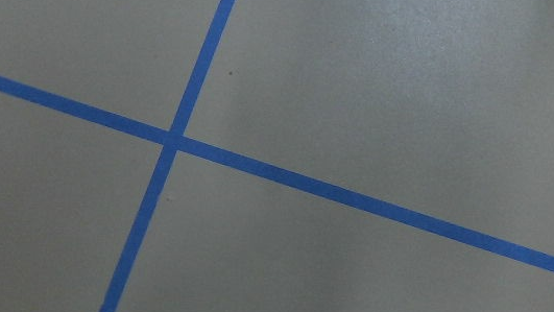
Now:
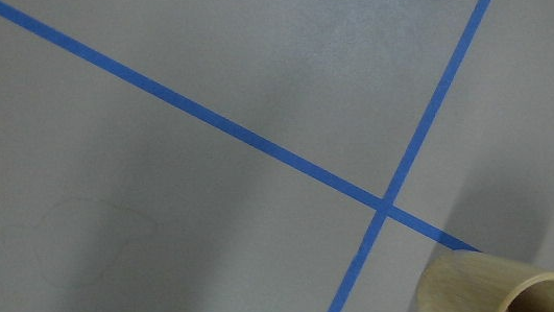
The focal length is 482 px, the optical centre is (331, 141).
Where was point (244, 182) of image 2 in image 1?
out of view
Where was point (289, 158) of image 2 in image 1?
out of view
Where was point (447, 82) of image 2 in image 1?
out of view
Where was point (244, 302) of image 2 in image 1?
out of view
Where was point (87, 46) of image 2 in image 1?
[362, 195]
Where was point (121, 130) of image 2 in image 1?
[421, 287]
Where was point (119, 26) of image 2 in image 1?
[391, 165]
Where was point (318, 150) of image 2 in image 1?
out of view
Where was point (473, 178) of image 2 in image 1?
out of view
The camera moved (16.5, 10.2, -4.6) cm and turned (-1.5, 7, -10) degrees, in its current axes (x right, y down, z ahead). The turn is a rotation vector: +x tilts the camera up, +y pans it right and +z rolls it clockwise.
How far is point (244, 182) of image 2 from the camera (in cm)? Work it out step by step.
Match in image 1: out of view, so can't triangulate
Estimated depth ≈ 38.2 cm
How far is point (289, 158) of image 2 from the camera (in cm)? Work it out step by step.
Match in image 1: out of view, so can't triangulate
Estimated depth ≈ 39.0 cm
